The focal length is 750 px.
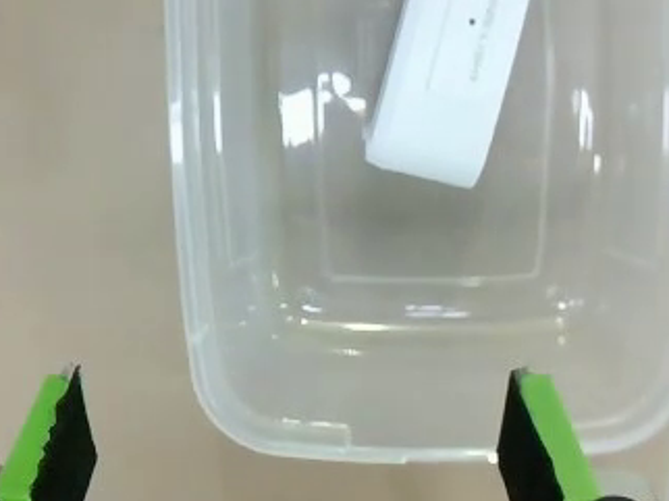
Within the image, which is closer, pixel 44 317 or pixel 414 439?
pixel 414 439

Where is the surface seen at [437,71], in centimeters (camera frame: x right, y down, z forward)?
(4.2, -7.1, 29.5)

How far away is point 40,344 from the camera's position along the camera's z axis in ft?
1.33

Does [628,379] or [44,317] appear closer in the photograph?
[628,379]

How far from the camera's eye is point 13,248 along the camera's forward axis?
39.3 cm

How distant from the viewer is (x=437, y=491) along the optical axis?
1.364 feet

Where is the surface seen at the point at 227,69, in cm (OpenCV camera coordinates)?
(-4.5, -7.7, 31.2)

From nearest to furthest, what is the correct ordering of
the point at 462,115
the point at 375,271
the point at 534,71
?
the point at 462,115 < the point at 534,71 < the point at 375,271

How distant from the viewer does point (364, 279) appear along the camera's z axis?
38.9 cm

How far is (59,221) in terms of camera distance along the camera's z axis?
388mm

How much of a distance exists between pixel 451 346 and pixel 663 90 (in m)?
0.17

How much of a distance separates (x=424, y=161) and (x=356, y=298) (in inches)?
4.20

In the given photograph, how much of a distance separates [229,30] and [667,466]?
34.7 centimetres

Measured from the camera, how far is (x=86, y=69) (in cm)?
36.8

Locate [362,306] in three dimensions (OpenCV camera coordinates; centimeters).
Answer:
(1.5, 2.9, 39.2)

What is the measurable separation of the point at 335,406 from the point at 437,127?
0.411 ft

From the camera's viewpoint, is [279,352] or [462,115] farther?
[279,352]

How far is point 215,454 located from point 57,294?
0.13m

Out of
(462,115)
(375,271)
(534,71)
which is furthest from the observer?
(375,271)

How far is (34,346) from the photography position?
40.7 centimetres

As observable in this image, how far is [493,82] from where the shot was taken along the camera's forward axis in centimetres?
29.5

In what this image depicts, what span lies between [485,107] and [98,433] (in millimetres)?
284

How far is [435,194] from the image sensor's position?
0.38 meters
